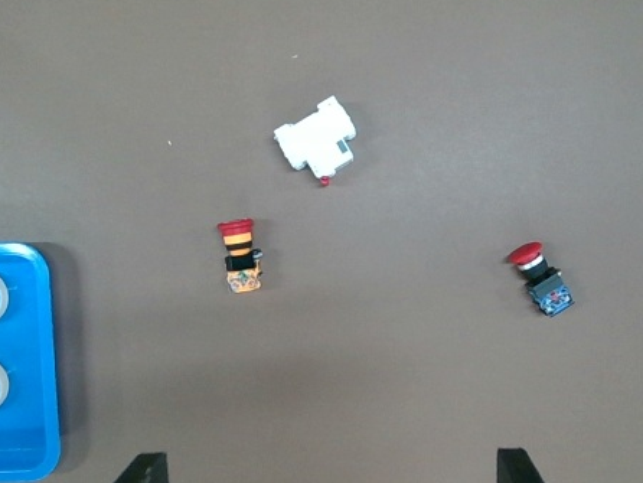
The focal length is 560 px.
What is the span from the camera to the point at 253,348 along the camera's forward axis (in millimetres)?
635

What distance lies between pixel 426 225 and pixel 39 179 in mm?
430

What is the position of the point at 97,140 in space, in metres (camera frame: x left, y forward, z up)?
(0.245, 0.637, 0.110)

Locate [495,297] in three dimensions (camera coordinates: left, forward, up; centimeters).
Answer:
(-19.5, 61.1, -6.3)

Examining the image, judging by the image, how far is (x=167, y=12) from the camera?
62.5 cm

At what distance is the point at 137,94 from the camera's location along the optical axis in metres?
0.631

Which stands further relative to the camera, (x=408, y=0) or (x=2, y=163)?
(x=2, y=163)

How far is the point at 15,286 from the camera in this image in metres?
0.648

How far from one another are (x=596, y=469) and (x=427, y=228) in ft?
1.124

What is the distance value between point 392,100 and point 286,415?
14.70 inches

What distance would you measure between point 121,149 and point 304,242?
22.6 cm

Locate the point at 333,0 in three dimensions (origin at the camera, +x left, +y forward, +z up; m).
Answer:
(-0.014, 0.611, 0.260)

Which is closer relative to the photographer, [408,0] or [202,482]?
[408,0]

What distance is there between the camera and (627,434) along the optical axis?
1.989 ft

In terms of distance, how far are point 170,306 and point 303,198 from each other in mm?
192

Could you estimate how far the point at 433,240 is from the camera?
2.014 feet

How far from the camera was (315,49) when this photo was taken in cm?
61.5

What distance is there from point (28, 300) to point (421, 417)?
1.513 feet

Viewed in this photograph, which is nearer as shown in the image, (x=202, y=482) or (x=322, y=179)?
(x=322, y=179)

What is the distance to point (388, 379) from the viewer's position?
625mm

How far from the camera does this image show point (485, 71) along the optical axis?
602mm
